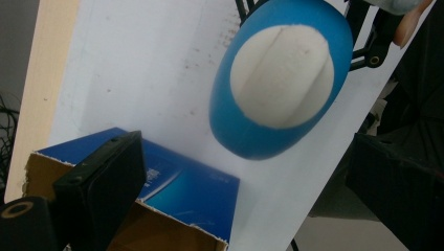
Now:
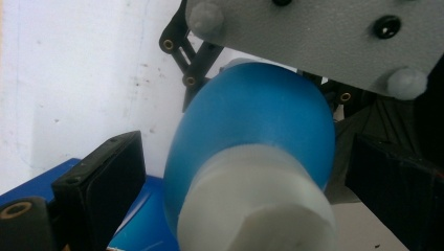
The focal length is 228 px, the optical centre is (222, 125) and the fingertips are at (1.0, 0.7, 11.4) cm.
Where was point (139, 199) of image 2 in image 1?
[172, 172]
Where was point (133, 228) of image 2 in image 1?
[167, 194]
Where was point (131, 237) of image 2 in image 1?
[166, 201]
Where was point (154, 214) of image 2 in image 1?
[185, 188]
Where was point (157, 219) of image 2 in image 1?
[187, 192]
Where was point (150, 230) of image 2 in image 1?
[182, 199]
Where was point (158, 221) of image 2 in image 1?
[188, 194]
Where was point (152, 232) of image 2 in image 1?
[184, 202]
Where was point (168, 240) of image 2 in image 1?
[199, 211]
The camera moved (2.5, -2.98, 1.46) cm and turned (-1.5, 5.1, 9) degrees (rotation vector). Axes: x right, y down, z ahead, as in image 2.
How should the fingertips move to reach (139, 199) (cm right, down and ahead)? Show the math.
Same point in image 1: (172, 172)
Lens distortion: small
With the camera's turn undone = (172, 172) rotated by (1.5, -5.1, -9) degrees = (158, 176)
Shift in y = 176 - 199 = -23 px
Pixels from centre = 176 - 125 = 51 px
Depth = (focal length * move down - pixels from centre * move ahead) / shift = (228 * (-2.98) - 51 * 1.46) / (-23) = (-679.44 - 74.46) / (-23) = -753.9 / (-23) = 32.8 cm
Right of the camera = (x - centre x) * depth / focal length = (139 - 222) * 32.8 / 228 = -11.9 cm
Down from the camera = (y - centre y) * depth / focal length = (199 - 125) * 32.8 / 228 = 10.6 cm
From the fingertips = (right, down, depth) - fingertips = (-11.9, 10.6, 32.8) - (1.0, 0.7, 11.4) = (-12.9, 9.9, 21.4) cm
Is that point where the fingertips would close? no
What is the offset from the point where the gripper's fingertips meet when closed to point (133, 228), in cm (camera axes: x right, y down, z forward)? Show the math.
Same point in image 1: (167, 194)
Lens distortion: small
With the camera's turn undone = (167, 194) rotated by (1.5, -5.1, -9) degrees = (157, 199)
Shift in y = 199 - 228 = -29 px
Pixels from centre = 199 - 125 = 74 px
Depth = (focal length * move down - pixels from centre * move ahead) / shift = (228 * (-2.98) - 74 * 1.46) / (-29) = (-679.44 - 108.04) / (-29) = -787.48 / (-29) = 27.2 cm
Right of the camera = (x - centre x) * depth / focal length = (133 - 222) * 27.2 / 228 = -10.6 cm
Down from the camera = (y - centre y) * depth / focal length = (228 - 125) * 27.2 / 228 = 12.3 cm
From the fingertips = (right, down, depth) - fingertips = (-10.6, 12.3, 27.2) - (1.0, 0.7, 11.4) = (-11.6, 11.6, 15.8) cm
Is that point where the fingertips would close? no
